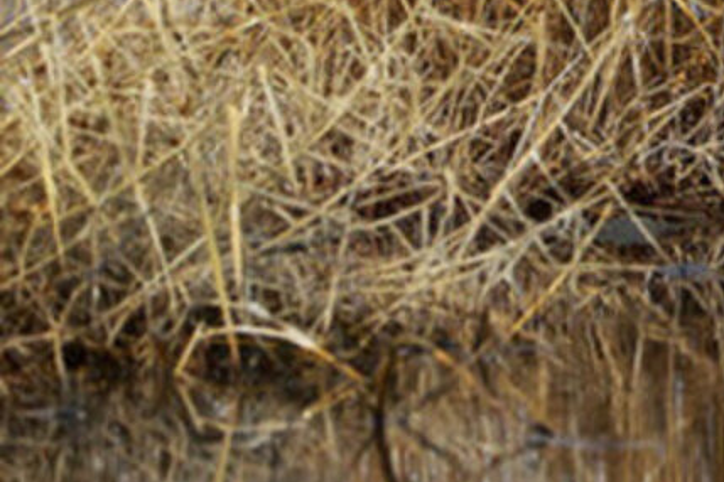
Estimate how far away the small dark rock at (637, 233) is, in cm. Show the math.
Edge pixels: (597, 229), (677, 234)
Real span ≈ 17.6 cm
Span in pixels = √((677 − 597)² + (234 − 229)²) = 80 px
Focal length ≈ 7580 px
Depth = focal length × real span / span in pixels = 7580 × 17.6 / 80 = 1667.6 cm
